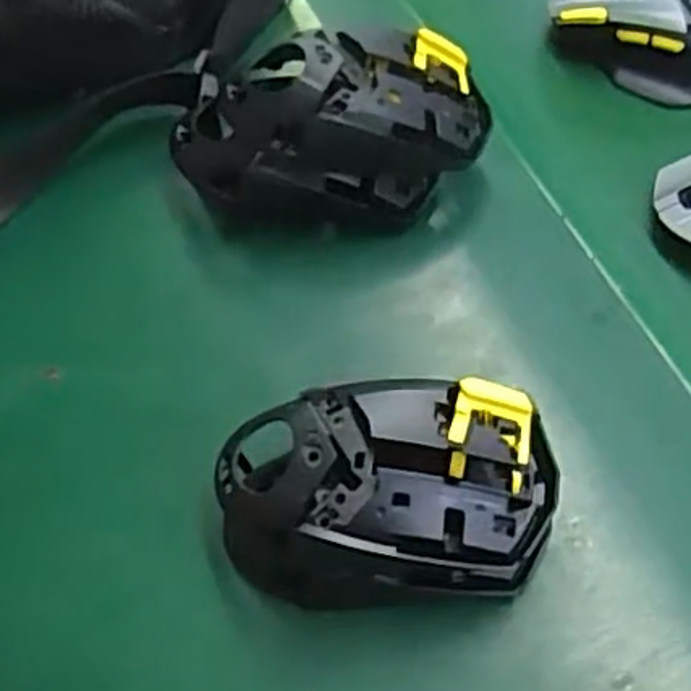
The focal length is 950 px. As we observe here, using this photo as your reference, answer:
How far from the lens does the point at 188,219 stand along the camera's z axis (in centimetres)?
46.4

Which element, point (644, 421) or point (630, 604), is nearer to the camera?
point (630, 604)

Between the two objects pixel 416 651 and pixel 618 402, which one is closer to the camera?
pixel 416 651

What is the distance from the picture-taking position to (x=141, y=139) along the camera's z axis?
492 mm

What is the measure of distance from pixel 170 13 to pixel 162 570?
28.6 centimetres

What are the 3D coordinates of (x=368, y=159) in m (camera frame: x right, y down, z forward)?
(0.011, -0.081, 0.420)

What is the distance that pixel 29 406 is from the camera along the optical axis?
1.353 ft

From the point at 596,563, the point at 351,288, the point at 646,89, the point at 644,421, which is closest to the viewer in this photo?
the point at 596,563

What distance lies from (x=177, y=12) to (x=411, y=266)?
183 mm

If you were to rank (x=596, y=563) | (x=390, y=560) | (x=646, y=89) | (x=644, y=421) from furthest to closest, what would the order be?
(x=646, y=89) > (x=644, y=421) > (x=596, y=563) > (x=390, y=560)

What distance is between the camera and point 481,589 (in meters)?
0.336

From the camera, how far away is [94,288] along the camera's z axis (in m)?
0.446

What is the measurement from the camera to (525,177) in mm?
462

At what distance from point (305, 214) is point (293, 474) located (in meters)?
0.160

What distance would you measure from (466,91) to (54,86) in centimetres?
21.3

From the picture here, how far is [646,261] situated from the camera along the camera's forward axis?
1.437ft

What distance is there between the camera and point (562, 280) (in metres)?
0.433

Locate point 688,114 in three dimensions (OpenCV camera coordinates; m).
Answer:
(0.182, -0.123, 0.488)

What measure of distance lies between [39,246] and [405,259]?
0.553ft

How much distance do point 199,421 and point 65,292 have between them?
0.101m

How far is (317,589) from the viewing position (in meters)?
0.342

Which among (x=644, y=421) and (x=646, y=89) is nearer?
(x=644, y=421)

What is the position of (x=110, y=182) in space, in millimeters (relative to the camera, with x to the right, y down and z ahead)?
(-112, -79, 480)
